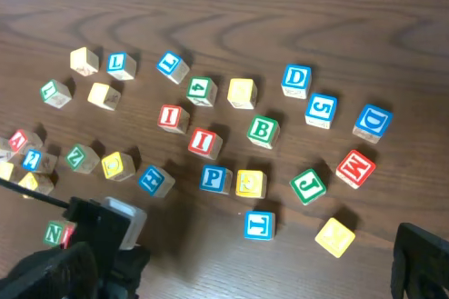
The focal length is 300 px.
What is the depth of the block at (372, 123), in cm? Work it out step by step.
Actual size ≈ 3.1 cm
Edges: (359, 116), (385, 130)
Size in the image = √((385 - 359)² + (130 - 116)²) = 30 px
Distance from the camera = focal length · actual size / size in the image = 300 · 3.1 / 30 = 31.0 cm
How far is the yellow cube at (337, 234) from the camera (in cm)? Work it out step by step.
Actual size ≈ 2.9 cm
Edges: (326, 248), (344, 226)
Size in the image = √((344 - 326)² + (248 - 226)²) = 28 px
Distance from the camera = focal length · actual size / size in the image = 300 · 2.9 / 28 = 31.1 cm
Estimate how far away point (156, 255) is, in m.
0.39
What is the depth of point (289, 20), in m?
0.41
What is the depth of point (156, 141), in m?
0.43
